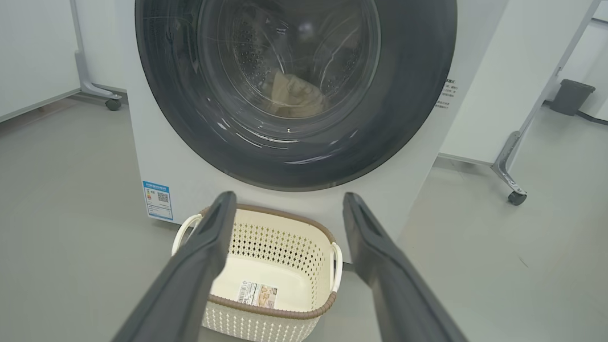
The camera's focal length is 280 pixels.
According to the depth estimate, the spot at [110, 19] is 105.4 cm from the camera.
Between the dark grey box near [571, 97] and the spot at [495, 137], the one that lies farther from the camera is the dark grey box near [571, 97].
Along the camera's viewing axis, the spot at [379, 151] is 45.9 cm out.
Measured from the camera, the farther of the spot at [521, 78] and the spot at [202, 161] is the spot at [521, 78].
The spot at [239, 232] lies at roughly 61.6 cm from the camera.
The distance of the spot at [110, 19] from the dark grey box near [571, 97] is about 396.4 cm.
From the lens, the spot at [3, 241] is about 56.4 cm away.
